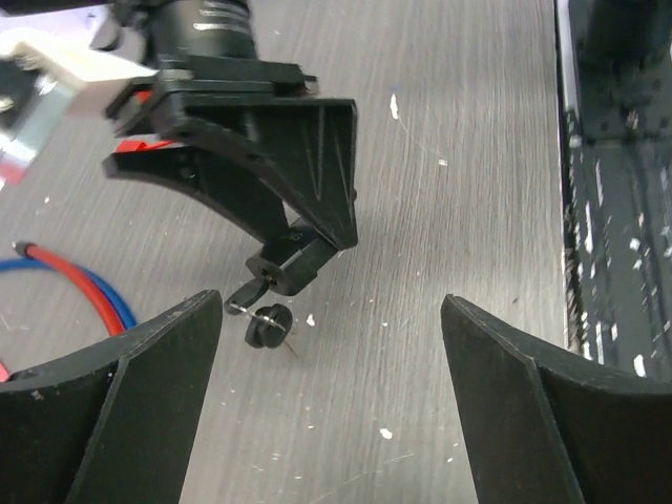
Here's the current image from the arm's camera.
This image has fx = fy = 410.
The distance from the camera to the spot at <29, 46> is 5.9 in.
The image puts the spot at <69, 291> at a depth of 17.5 in.
In this image, the depth of the spot at <54, 60> is roughly 6.1 in.
The spot at <296, 315> lies at roughly 13.8 in from the camera.
